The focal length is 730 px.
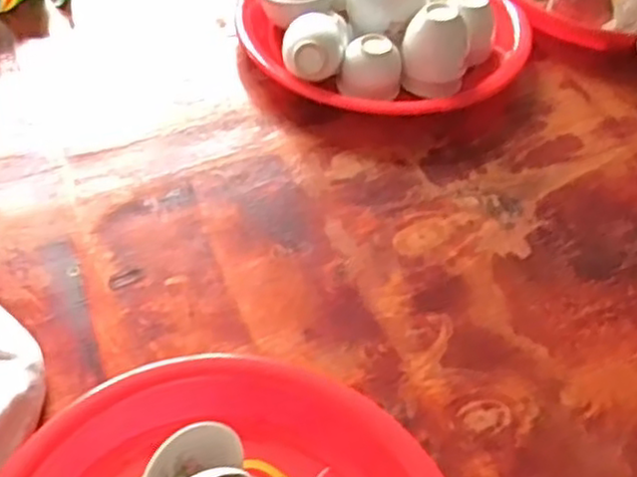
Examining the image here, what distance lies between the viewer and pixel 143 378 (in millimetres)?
434

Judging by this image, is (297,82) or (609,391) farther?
(297,82)

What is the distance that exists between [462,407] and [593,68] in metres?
0.381

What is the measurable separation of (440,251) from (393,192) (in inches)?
2.47

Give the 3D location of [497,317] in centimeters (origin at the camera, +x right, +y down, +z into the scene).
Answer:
(11.8, 5.2, 50.7)

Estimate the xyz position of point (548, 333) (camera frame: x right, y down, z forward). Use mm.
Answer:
(149, 61, 501)

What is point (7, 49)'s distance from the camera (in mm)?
660

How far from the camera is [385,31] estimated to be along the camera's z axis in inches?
24.97

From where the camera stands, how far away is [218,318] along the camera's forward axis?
48.7cm

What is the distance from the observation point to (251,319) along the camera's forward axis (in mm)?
489

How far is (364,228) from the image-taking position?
54.4 centimetres

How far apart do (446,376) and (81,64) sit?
0.431 m

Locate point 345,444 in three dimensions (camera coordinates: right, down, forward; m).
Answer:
(0.014, 0.119, 0.432)

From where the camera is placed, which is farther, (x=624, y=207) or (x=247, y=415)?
(x=624, y=207)

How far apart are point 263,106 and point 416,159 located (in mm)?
138

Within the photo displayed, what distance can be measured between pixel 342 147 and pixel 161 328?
21.4 centimetres

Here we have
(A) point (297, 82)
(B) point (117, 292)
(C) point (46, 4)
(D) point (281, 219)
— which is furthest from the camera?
(C) point (46, 4)

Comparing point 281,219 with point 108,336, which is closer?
point 108,336

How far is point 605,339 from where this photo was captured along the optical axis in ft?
1.647

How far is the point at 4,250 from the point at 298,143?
0.796ft

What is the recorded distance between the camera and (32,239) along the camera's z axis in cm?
51.1

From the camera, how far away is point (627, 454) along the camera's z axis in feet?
1.495

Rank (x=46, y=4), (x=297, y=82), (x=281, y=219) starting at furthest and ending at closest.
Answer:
(x=46, y=4)
(x=297, y=82)
(x=281, y=219)
